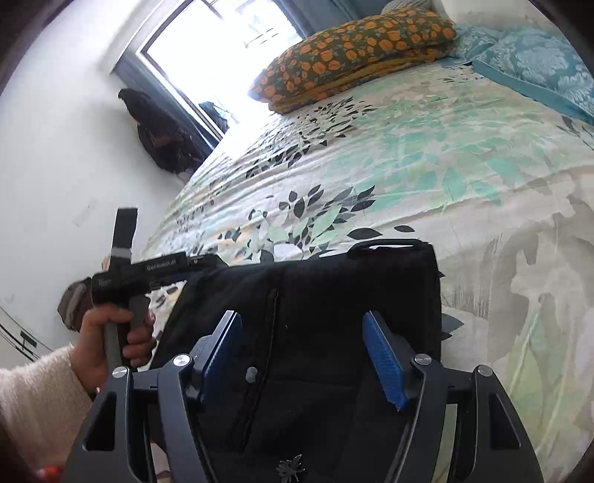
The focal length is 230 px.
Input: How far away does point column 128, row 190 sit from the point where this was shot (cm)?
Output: 183.1 centimetres
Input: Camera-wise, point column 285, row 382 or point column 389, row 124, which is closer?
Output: point column 285, row 382
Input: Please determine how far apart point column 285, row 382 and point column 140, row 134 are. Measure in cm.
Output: 292.3 centimetres
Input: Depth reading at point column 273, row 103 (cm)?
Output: 86.1 centimetres
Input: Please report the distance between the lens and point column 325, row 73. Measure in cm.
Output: 70.3 centimetres
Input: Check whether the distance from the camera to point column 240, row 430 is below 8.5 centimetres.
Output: no
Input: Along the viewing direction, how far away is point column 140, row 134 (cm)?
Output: 187.2 centimetres
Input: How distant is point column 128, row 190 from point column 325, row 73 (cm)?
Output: 221.6 centimetres
